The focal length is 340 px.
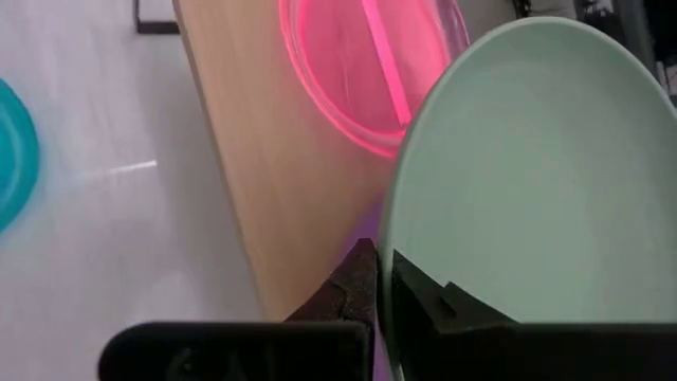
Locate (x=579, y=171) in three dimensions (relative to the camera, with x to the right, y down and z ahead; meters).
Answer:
(0.115, -0.010, 0.164)

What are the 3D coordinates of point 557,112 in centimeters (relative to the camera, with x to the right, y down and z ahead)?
(9.9, -3.6, 15.4)

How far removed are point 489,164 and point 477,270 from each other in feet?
0.144

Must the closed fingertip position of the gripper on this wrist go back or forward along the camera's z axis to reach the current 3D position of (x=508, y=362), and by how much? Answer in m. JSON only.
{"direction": "back", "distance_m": 0.072}

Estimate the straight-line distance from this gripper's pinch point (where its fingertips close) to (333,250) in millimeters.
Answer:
92

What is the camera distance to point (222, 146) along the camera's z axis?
6.80 inches

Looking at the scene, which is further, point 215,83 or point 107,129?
point 107,129

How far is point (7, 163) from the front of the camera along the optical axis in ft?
0.770

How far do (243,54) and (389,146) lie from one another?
104mm

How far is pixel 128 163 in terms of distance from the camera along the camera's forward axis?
277 millimetres

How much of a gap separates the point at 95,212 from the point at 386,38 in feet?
0.832

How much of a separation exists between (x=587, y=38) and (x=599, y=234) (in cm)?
9.3

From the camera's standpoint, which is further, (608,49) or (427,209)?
(608,49)

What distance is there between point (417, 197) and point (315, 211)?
8.4 cm

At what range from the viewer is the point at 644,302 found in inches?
6.56

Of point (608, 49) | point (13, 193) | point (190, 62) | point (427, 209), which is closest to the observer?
point (427, 209)

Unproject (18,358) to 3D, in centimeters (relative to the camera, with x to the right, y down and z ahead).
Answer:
(-22.0, 11.3, 23.3)

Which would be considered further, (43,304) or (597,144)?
(43,304)

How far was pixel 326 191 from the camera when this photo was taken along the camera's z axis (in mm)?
200

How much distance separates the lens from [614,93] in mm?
158

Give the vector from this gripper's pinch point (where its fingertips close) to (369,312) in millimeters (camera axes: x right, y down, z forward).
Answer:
(-5, 4, -46)

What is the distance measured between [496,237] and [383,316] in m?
0.078

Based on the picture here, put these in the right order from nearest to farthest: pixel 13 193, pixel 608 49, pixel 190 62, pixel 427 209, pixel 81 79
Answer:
pixel 427 209 < pixel 608 49 < pixel 190 62 < pixel 13 193 < pixel 81 79

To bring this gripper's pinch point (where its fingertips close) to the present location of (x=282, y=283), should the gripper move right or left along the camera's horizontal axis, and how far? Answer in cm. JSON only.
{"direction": "left", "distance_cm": 4.1}

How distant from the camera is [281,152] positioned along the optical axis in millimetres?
189

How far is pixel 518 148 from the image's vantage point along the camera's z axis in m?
0.149

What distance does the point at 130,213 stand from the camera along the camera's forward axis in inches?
10.83
